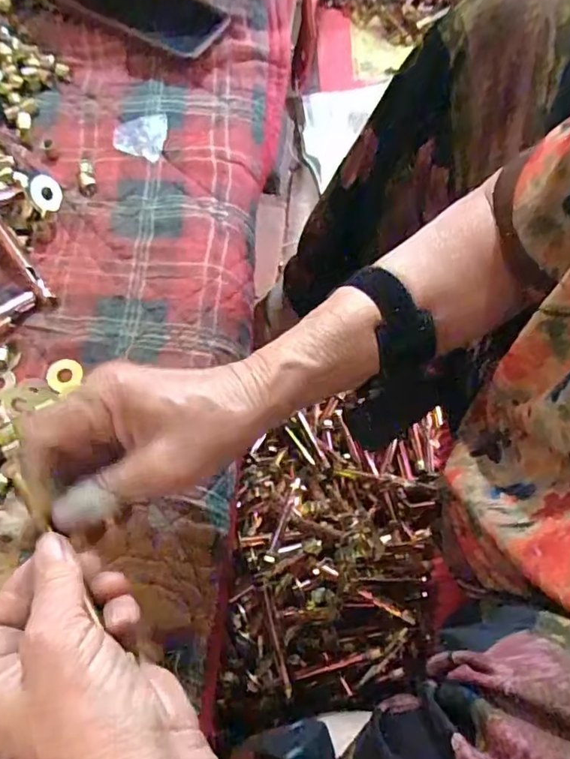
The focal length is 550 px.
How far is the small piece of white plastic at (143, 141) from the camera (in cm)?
46.8
